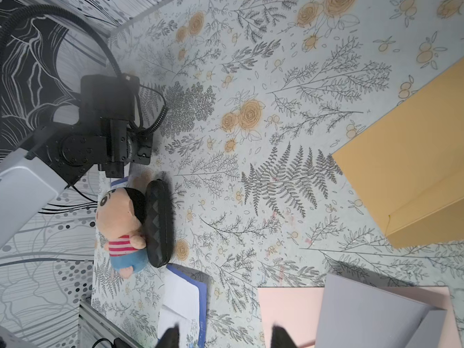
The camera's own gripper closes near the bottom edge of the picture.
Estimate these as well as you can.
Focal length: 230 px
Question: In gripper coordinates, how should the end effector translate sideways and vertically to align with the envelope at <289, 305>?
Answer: 9.0cm right, 17.7cm down

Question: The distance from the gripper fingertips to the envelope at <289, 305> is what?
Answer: about 26.7cm

